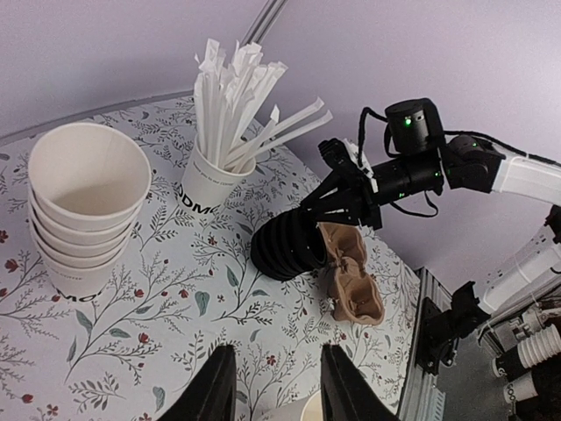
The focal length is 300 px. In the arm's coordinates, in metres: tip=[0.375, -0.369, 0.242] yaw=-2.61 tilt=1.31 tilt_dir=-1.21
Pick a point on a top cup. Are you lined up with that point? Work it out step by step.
Top cup: at (90, 175)
Where the gripper would land if lowered vertically: (149, 406)
Error right in the picture ≈ -0.117 m
Error up in the picture ≈ 0.138 m
Picture right, in the arm's axes = (cos(yaw), sin(yaw)) = (cos(-2.61), sin(-2.61)) = (-0.862, -0.507)
Picture up, in the arm's axes = (-sin(yaw), cos(yaw)) = (0.507, -0.862)
Move = error right * picture right + error up * picture up = -0.117 * (-0.862, -0.507) + 0.138 * (0.507, -0.862) = (0.171, -0.060) m
Target = tip + move = (0.375, -0.369) + (0.171, -0.060) = (0.546, -0.429) m
Distance to move = sqrt(0.171^2 + (-0.060)^2) = 0.181 m
Lined up (within 0.02 m)? 0.181 >= 0.02, so no
